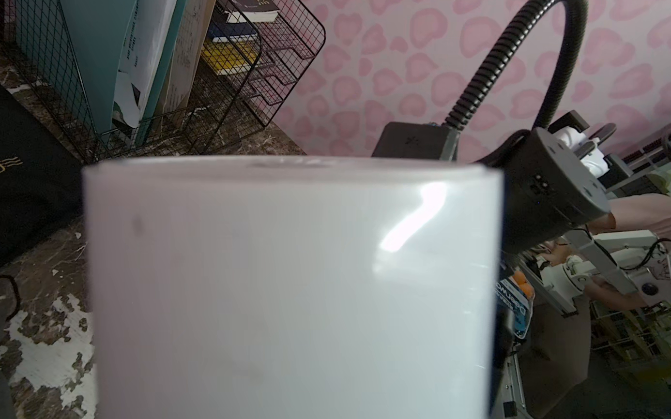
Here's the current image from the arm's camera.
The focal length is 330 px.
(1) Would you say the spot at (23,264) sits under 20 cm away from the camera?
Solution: no
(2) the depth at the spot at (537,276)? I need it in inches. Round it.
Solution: The spot at (537,276) sits about 53 in away.
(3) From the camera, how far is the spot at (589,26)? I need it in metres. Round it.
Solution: About 0.63 m from the camera.
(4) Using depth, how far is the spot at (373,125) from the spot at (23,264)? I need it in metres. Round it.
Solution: Estimated: 0.72 m.
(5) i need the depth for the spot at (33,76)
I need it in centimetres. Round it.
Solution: It's about 43 cm away.
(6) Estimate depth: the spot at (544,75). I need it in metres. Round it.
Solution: About 0.68 m from the camera.
